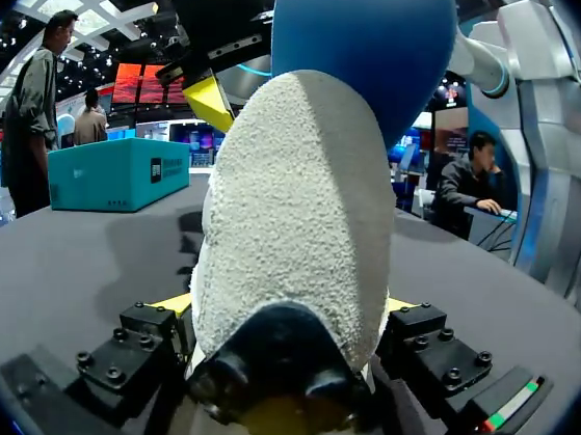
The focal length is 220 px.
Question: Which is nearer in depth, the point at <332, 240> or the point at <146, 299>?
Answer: point at <332, 240>

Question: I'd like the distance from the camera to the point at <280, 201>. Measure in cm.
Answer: 6.6

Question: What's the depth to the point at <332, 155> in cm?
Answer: 6.7

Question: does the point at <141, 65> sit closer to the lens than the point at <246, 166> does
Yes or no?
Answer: no

